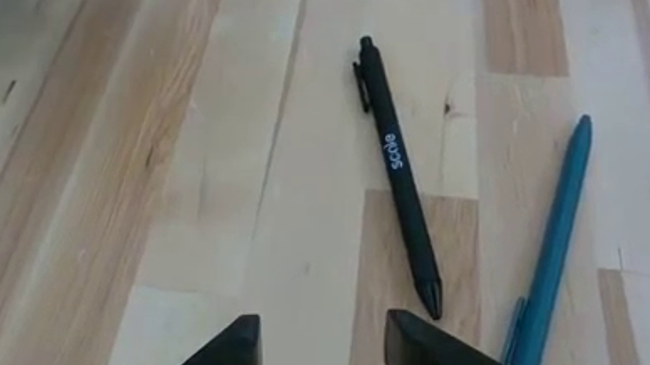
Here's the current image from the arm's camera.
Prompt: Viewing this image upside down (turned, not mirrored), which side of the black pen seen at (374, 92) is the blue pen seen at (530, 320) on, right or left?
A: left
B: right
Response: A

Prompt: If this photo were placed immediately to the left of another photo, would the blue pen seen at (530, 320) be closer to the join than to this photo's outer edge?
A: yes
B: no
Response: A

Prompt: With a gradient filter shading the lower part of the frame, which of the black pen seen at (374, 92) or the blue pen seen at (530, 320) receives heavier shading?
A: the black pen
B: the blue pen
Response: B

